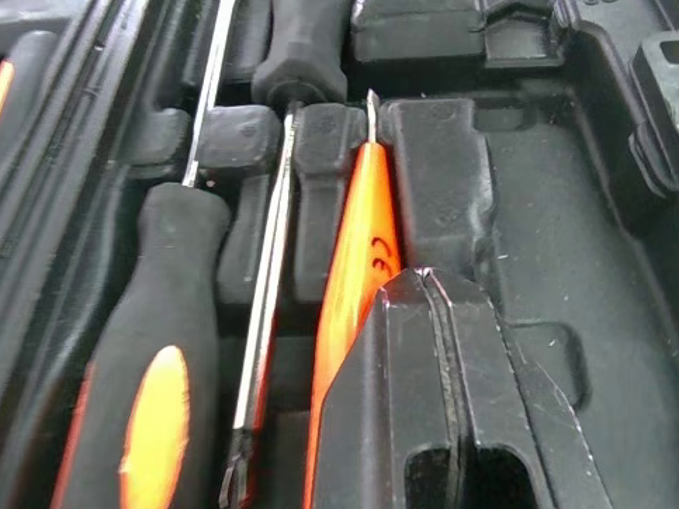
Question: What distance is there between the slim orange tester screwdriver @ 352,245 and the spot at 678,45? (Unit: centimetres) Answer in JSON.
Answer: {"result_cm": 8.9}

Question: How far away from the viewer does the slim orange tester screwdriver @ 352,245 sit? (Unit: centimetres) Answer in JSON.
Answer: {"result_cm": 10.7}

Question: How far into the scene is the spot at 287,342, counting from the camera? (Unit: centimetres) Answer in JSON.
Answer: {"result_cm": 10.8}

Question: How far does the spot at 191,423 lie from the point of view of this shot? (Unit: centimetres) Answer in JSON.
Answer: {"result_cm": 9.3}

Question: Using depth, how far is the spot at 211,336 from the spot at 191,423? (Unit: centimetres) Answer in JSON.
Answer: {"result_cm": 1.6}

Question: Q: distance between the spot at 121,250 and the spot at 287,342? (Unit: centimetres) Answer in JSON.
Answer: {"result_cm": 4.0}

Question: Is the spot at 270,387 more than 7 centimeters from where the picture was taken? Answer in JSON.
Answer: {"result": true}

Question: Estimate how far from the lens the spot at 59,494 is. (Unit: centimetres) Answer in JSON.
Answer: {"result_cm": 8.8}

